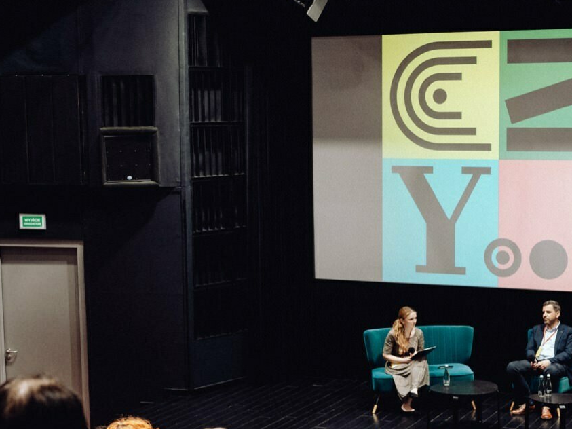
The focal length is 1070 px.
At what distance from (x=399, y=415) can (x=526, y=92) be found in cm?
292

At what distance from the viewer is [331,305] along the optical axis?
9981mm

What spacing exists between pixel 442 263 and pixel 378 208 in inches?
30.3

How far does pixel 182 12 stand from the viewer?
9252mm

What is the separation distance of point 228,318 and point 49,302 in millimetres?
1631

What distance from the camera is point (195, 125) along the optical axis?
9417 mm

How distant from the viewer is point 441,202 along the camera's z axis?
366 inches

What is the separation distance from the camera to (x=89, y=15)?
30.9ft

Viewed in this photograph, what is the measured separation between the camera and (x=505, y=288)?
9132 mm

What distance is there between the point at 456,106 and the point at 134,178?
111 inches

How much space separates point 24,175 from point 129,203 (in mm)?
950

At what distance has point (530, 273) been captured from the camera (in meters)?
9.02

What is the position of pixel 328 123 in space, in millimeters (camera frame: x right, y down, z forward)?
(384, -822, 9690)

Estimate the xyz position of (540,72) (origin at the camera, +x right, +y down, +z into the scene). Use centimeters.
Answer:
(212, -119, 880)

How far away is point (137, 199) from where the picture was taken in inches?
371

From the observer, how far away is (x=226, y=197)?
31.9 ft

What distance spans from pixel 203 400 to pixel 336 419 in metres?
1.29

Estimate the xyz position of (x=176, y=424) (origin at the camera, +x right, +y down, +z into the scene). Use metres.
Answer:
(-0.89, 1.70, 8.70)
